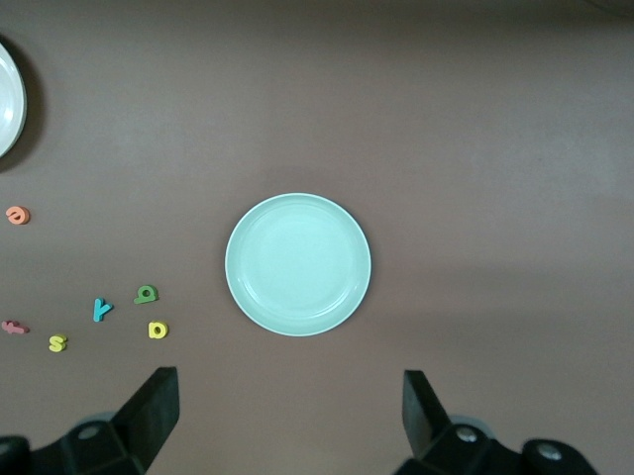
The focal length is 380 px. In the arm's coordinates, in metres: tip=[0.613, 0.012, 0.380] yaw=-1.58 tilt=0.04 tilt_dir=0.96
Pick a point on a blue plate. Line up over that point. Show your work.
Blue plate: at (298, 266)
Going straight down, the gripper lands at: (317, 255)
Error right in the picture ≈ -0.026 m
Error up in the picture ≈ -0.015 m
Picture right, in the arm's axes = (cos(yaw), sin(yaw)) = (cos(-1.58), sin(-1.58)) = (-0.009, -1.000)
Picture up, in the arm's axes = (-sin(yaw), cos(yaw)) = (1.000, -0.009)
Move = error right · picture right + error up · picture up = -0.026 · (-0.009, -1.000) + (-0.015) · (1.000, -0.009) = (-0.015, 0.026) m
Goal = tip + move = (0.613, 0.012) + (-0.015, 0.026) = (0.598, 0.038) m
Length of the move = √((-0.015)² + 0.026²) = 0.030 m
Lined up before the move (within 0.02 m)? 0.030 ≥ 0.02, so no
